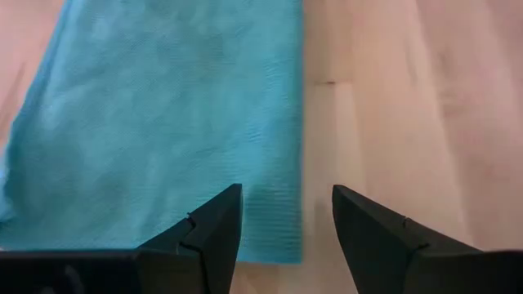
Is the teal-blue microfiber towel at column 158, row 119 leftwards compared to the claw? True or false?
True.
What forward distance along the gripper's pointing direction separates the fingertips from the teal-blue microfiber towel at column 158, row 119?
0.038 meters.
